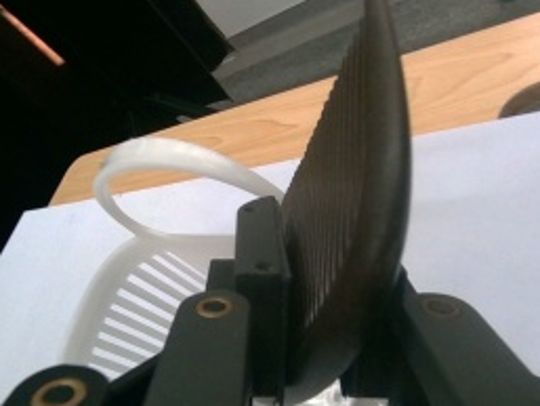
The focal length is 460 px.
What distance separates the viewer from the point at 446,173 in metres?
0.242

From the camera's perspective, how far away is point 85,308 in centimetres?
19.7

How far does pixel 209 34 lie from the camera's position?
1.751 m

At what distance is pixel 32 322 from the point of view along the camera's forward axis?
1.312 ft

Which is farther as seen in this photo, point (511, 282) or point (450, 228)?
point (450, 228)

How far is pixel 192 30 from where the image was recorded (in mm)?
1711

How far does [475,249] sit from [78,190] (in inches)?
18.41

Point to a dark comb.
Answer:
[354, 190]

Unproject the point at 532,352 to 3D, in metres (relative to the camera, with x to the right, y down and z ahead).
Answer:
(0.100, 0.057, 0.175)

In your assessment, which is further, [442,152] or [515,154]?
[442,152]

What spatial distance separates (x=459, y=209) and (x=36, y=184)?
1.277 meters

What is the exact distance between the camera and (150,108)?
146.7 cm

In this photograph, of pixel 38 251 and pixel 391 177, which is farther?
pixel 38 251

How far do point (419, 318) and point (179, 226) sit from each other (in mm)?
302

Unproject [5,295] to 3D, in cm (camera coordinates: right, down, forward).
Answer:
(-27.4, 9.6, 45.9)

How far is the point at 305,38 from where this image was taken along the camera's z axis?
160.3 centimetres

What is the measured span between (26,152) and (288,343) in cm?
136.5

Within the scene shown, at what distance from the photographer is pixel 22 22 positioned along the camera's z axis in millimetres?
1228
